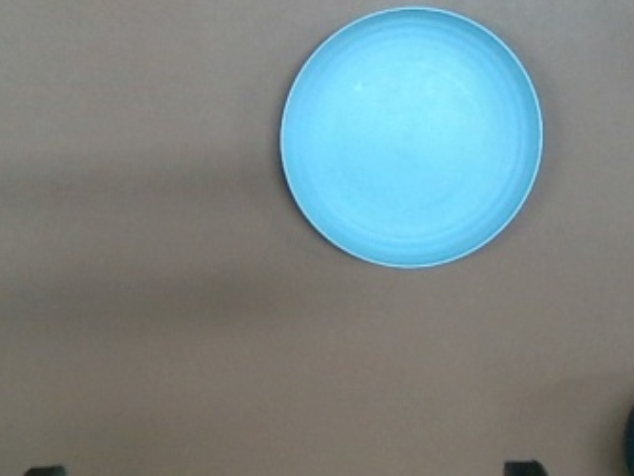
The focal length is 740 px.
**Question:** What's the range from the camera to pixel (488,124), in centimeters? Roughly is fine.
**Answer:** I'd say 57 cm.

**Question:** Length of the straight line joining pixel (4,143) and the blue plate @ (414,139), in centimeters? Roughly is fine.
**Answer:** About 32 cm, straight-line.

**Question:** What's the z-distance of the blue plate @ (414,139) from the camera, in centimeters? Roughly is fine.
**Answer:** The camera is 57 cm from the blue plate @ (414,139).

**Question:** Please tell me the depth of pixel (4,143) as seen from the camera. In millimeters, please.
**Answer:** The camera is 584 mm from pixel (4,143).

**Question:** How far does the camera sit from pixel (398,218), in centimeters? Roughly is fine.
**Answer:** Somewhere near 59 cm.

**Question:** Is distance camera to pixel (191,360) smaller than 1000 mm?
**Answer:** yes

